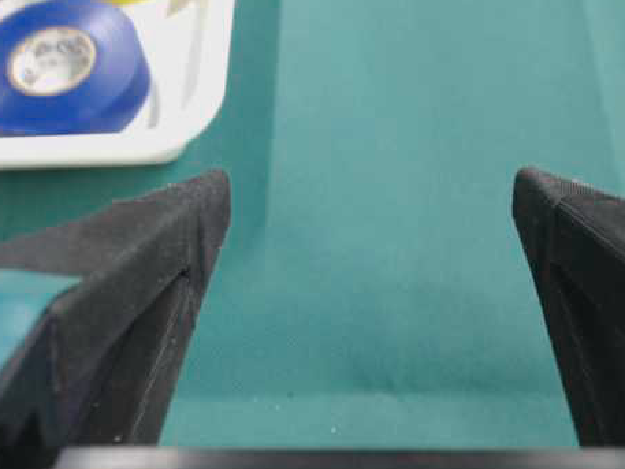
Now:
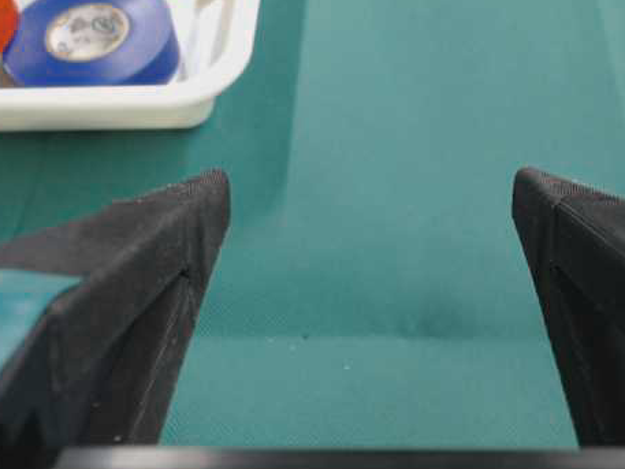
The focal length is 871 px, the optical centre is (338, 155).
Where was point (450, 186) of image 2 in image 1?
[435, 223]
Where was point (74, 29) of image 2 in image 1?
[38, 53]
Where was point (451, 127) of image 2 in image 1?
[436, 156]
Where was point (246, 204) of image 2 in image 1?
[226, 247]
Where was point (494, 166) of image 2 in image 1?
[480, 199]
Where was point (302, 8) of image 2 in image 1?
[278, 21]
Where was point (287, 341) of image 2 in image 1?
[273, 400]
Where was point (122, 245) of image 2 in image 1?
on the gripper
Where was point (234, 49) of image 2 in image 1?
[207, 88]
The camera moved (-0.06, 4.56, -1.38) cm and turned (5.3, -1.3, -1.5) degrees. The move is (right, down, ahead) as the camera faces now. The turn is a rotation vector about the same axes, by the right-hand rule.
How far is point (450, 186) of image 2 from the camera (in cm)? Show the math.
Match in image 1: (435, 223)
Lens distortion: small
Without the rotation = (435, 223) rotated by (-5.3, 1.3, 1.5) degrees = (453, 308)
Disparity in y = 308 - 186 = 122 px
Pixels from centre = 308 - 155 = 153 px
Depth = (focal length * move down - pixels from centre * move ahead) / disparity = (871 * 4.56 - 153 * (-1.38)) / 122 = (3971.76 - (-211.14)) / 122 = 4182.9 / 122 = 34.3 cm
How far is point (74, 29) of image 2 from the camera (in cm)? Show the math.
Match in image 1: (38, 53)
Lens distortion: small
Without the rotation = (38, 53) rotated by (-5.3, 1.3, 1.5) degrees = (64, 127)
Disparity in y = 127 - 29 = 98 px
Pixels from centre = 127 - 155 = -28 px
Depth = (focal length * move down - pixels from centre * move ahead) / disparity = (871 * 4.56 - (-28) * (-1.38)) / 98 = (3971.76 - 38.64) / 98 = 3933.12 / 98 = 40.1 cm
